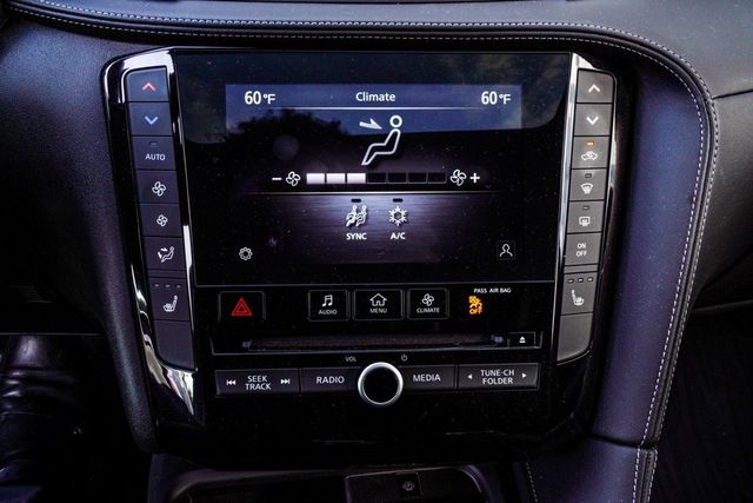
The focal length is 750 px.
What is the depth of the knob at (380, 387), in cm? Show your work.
Endpoints: (356, 384), (404, 384)
Physical span ≈ 2.5 cm
Apparent span = 404 - 356 = 48 px
Distance from the camera = focal length · physical span / apparent span = 750 · 2.5 / 48 = 39.1 cm
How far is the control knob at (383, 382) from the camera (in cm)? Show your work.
Endpoints: (356, 384), (404, 384)
Physical span ≈ 2.5 cm
Apparent span = 404 - 356 = 48 px
Distance from the camera = focal length · physical span / apparent span = 750 · 2.5 / 48 = 39.1 cm
